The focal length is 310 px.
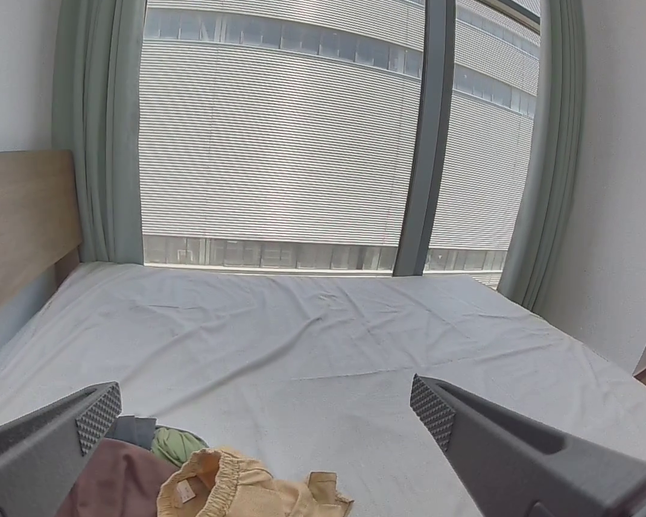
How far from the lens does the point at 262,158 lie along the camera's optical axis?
1336mm

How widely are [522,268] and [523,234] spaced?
0.204m

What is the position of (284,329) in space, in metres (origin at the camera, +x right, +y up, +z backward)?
(-0.114, -0.219, -0.953)

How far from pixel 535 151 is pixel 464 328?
1239mm

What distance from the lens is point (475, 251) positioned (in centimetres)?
181.2

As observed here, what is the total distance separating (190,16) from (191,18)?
0.035ft

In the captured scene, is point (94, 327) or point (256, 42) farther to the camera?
point (256, 42)

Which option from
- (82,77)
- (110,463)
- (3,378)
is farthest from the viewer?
(82,77)

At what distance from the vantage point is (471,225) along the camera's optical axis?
5.729 feet

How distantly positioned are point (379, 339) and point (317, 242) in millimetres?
682

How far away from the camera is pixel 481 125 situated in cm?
157.9

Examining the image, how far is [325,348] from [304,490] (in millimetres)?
475

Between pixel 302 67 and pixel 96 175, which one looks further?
pixel 302 67

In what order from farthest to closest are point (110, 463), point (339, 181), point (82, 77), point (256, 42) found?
point (339, 181)
point (256, 42)
point (82, 77)
point (110, 463)

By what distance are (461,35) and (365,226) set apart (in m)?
1.168

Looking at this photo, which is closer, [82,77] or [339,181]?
[82,77]

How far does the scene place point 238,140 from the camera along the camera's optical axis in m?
1.275

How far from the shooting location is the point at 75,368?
56.1 cm

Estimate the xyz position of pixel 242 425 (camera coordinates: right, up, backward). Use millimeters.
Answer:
(-149, -336, -576)

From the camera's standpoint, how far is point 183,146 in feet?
3.928

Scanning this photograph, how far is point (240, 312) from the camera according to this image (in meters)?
0.994

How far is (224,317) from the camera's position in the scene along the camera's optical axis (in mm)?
952

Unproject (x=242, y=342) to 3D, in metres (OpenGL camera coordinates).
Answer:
(-0.218, -0.238, -0.840)
